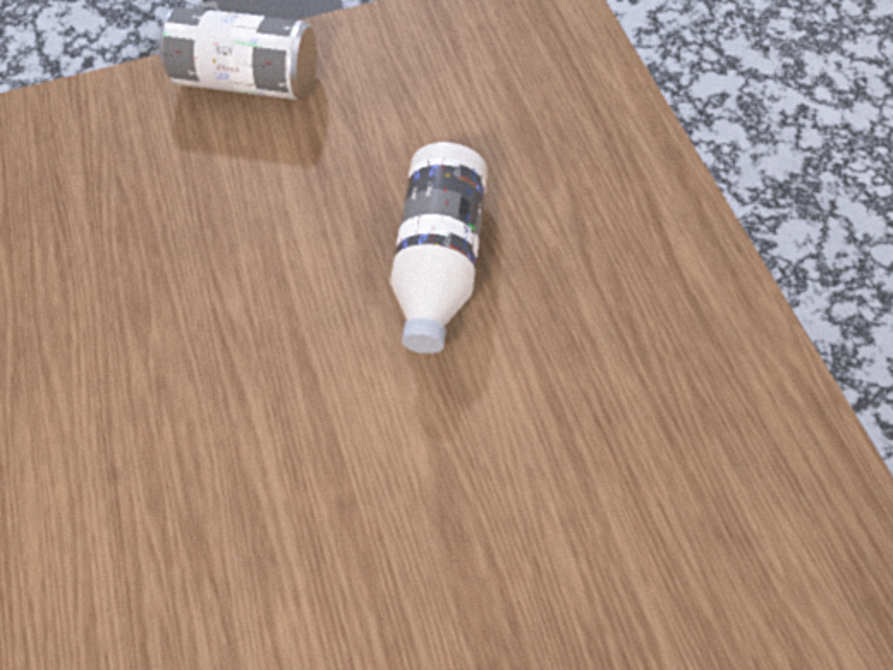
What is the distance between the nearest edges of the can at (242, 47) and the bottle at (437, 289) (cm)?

about 13.1 cm

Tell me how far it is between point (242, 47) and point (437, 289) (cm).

about 28.6 cm

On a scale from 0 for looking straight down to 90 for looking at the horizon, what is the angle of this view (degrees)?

about 28°

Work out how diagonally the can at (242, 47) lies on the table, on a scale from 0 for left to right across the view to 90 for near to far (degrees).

about 11°

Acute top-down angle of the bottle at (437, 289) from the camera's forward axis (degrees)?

about 10°

